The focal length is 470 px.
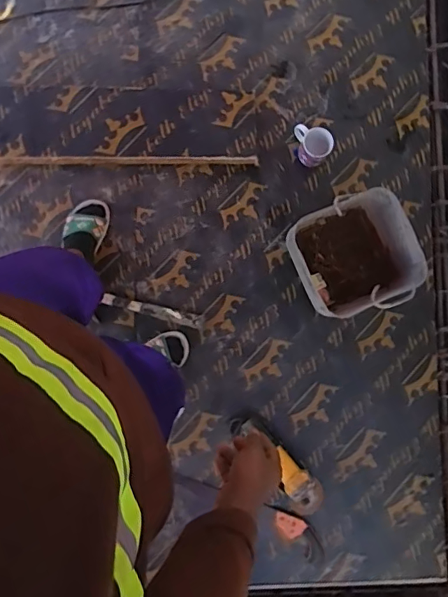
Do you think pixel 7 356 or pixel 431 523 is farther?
pixel 431 523

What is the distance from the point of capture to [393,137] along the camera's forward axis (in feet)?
4.432

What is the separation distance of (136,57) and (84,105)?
0.224 meters

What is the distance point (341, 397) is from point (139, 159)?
87.3cm

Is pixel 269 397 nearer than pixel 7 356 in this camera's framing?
No

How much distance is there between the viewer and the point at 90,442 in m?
0.318

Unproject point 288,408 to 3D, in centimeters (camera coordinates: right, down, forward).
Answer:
(18.0, 29.6, 134.7)

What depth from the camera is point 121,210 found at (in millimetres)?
1340

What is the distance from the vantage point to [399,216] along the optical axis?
1210mm

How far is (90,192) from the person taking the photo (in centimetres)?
133.9

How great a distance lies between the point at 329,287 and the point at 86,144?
777 mm

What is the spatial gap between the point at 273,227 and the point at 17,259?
2.550 ft

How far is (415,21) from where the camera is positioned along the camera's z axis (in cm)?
136.5

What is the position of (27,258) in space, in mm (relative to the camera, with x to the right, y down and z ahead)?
(-301, -65, 737)

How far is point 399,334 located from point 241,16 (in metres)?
1.051

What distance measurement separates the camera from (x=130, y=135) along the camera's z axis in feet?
4.223

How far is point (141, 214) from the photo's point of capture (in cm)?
133.2

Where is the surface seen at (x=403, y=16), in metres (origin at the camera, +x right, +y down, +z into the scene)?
(0.551, -0.872, 1.360)

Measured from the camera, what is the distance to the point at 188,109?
4.206ft

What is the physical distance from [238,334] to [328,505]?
52.5 cm
